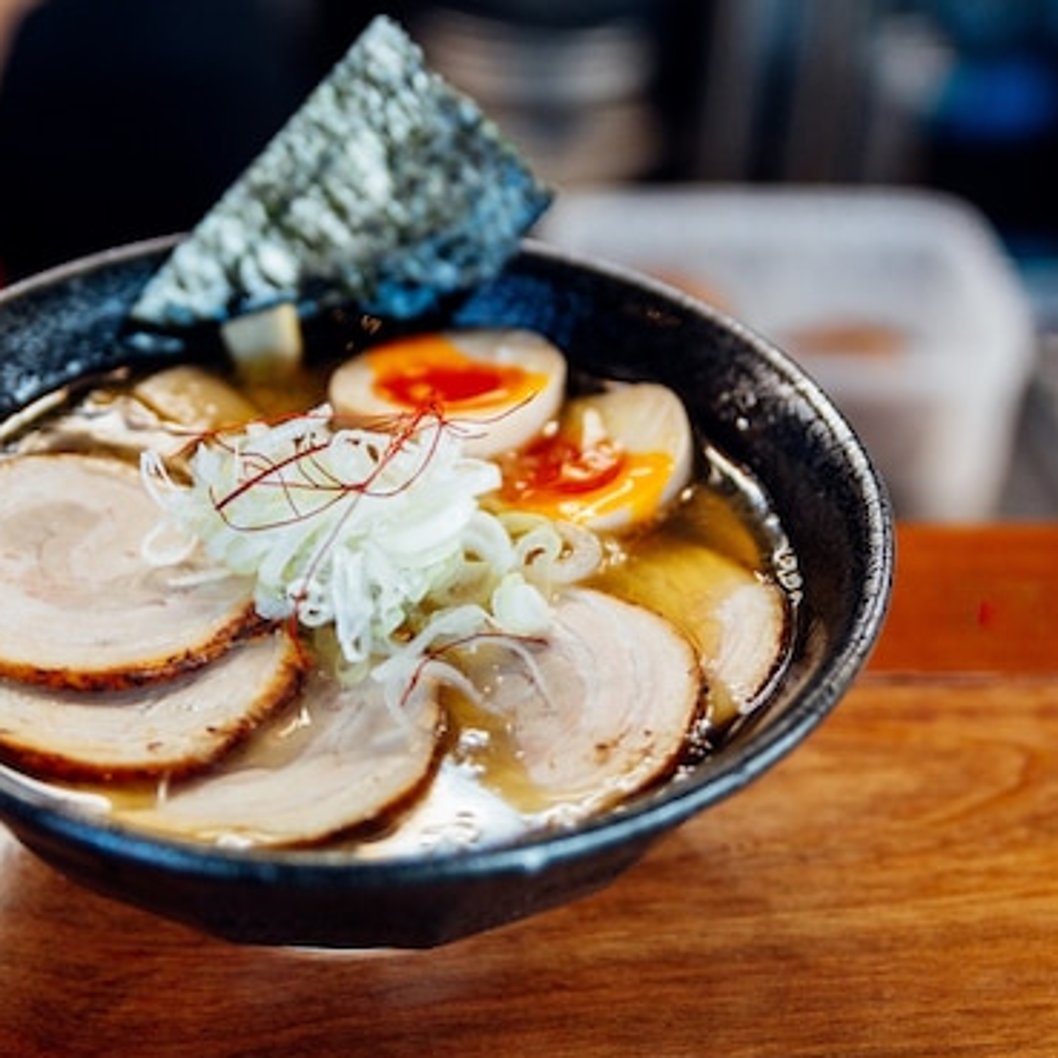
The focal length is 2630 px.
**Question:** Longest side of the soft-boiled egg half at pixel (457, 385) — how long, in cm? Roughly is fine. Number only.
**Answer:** 5

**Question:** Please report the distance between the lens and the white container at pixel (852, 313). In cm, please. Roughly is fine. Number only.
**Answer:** 104

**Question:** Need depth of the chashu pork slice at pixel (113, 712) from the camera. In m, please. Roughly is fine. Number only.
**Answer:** 0.51

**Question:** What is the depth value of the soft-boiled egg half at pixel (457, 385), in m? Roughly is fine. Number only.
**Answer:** 0.59

